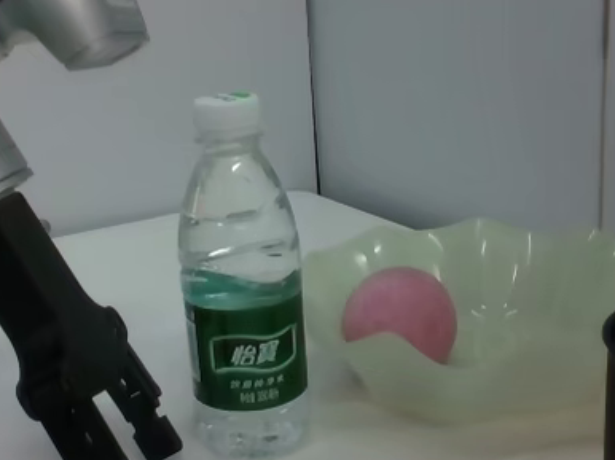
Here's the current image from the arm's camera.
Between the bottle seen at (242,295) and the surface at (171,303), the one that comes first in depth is the bottle seen at (242,295).
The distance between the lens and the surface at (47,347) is 15.4 inches.
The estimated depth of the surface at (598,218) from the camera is 26.6 inches.
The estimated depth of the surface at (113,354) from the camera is 16.2 inches.
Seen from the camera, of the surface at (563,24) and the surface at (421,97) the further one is the surface at (421,97).
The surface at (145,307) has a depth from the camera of 27.6 inches.
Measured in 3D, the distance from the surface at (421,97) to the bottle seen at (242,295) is 16.8 inches.
